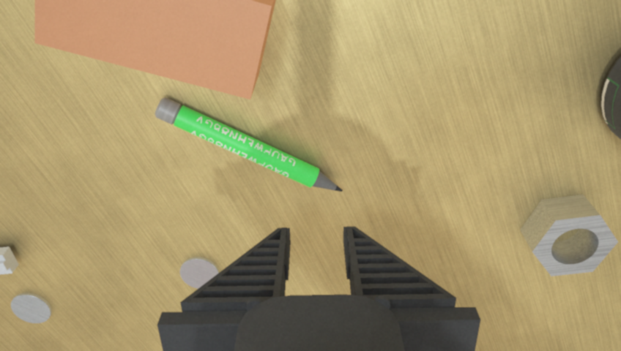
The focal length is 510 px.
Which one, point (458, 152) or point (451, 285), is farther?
point (451, 285)

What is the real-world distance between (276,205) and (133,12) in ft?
0.351

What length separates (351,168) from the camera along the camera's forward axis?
9.04 inches

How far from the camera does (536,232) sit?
231 millimetres

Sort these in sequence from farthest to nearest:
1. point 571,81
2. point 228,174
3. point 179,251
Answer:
point 179,251 > point 228,174 > point 571,81

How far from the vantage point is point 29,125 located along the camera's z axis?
0.223m

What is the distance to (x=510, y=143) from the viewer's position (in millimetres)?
221

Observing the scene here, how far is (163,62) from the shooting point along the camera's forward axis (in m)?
0.180

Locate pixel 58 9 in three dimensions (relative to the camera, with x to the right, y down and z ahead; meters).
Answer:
(-0.085, -0.056, 0.172)

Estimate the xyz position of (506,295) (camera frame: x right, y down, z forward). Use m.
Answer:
(0.102, 0.063, 0.265)

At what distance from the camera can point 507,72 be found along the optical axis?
20.5cm

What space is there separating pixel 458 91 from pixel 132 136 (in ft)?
0.465

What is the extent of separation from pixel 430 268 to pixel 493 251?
0.105 ft

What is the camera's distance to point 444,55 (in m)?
0.203

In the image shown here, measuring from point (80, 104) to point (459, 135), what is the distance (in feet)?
0.536

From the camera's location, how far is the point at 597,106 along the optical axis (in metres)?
0.212
